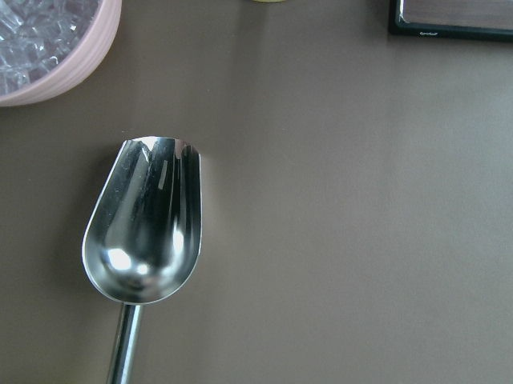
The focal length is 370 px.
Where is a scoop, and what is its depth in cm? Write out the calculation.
Position in the image: (143, 233)
Endpoints: (83, 238), (187, 279)
Size in pixels = √((187 - 83)² + (279 - 238)²) = 112 px
Physical size ≈ 9.3 cm
Distance from the camera = focal length · physical size / size in pixels = 370 · 9.3 / 112 = 30.7 cm
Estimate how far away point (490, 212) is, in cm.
34.4
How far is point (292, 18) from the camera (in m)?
0.349
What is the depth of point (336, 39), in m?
0.348
